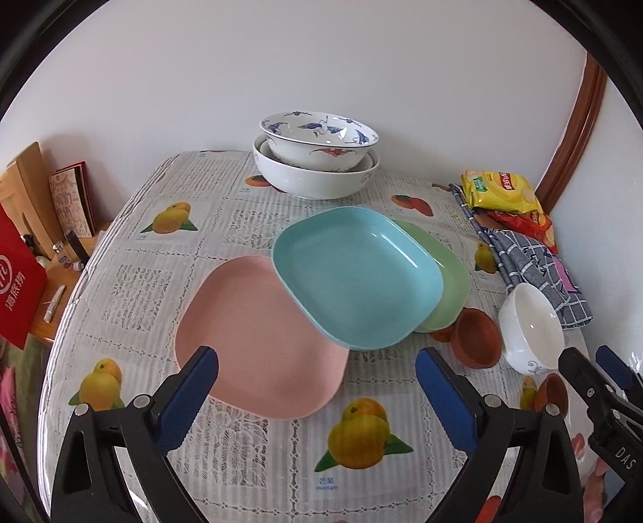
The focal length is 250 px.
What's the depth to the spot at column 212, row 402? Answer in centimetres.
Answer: 17.6 centimetres.
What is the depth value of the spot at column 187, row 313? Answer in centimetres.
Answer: 19.3 centimetres.
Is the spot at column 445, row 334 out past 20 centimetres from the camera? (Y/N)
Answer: Y.
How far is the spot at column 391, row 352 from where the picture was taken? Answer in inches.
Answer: 9.1 inches.
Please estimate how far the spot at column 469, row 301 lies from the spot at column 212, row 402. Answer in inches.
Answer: 12.7 inches.
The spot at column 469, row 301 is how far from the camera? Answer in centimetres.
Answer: 28.8 centimetres.
